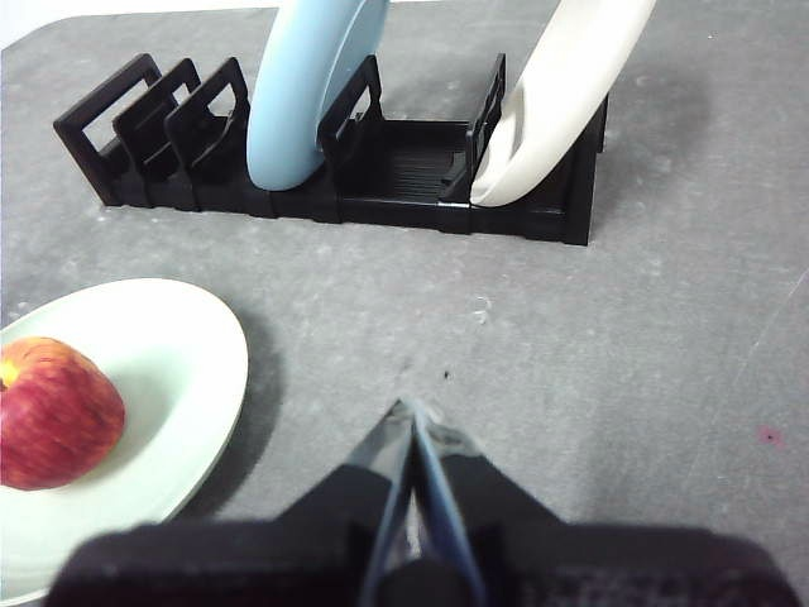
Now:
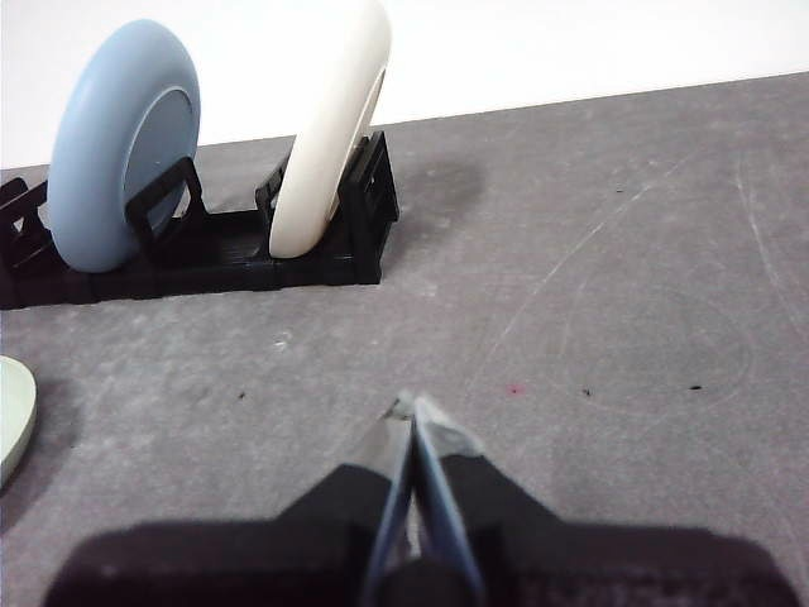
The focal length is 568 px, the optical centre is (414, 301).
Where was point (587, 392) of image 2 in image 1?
out of view
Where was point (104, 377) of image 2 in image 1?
[299, 321]
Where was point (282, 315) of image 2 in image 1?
[478, 272]
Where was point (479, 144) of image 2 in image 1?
[701, 43]
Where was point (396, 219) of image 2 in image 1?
[601, 150]
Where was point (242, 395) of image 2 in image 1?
[446, 374]
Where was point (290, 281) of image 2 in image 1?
[483, 227]
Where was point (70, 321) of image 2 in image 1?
[252, 239]
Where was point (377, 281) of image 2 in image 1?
[585, 242]
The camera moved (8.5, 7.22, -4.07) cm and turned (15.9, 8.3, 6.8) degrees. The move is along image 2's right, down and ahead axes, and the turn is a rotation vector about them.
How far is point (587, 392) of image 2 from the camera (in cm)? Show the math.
In image 1: out of view, so can't triangulate
Depth ≈ 29.7 cm
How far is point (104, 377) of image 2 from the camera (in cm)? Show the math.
In image 1: (299, 321)
Lens distortion: small
Corrected for the turn = (299, 321) rotated by (-15.9, -8.3, -6.8) degrees = (214, 509)
Shift in y = 509 - 377 = 132 px
Pixels from centre = 509 - 301 = 208 px
Depth = (focal length · move down - pixels from centre · move ahead) / shift = (568 · 7.22 - 208 · (-4.07)) / 132 = (4100.96 - (-846.56)) / 132 = 4947.52 / 132 = 37.5 cm
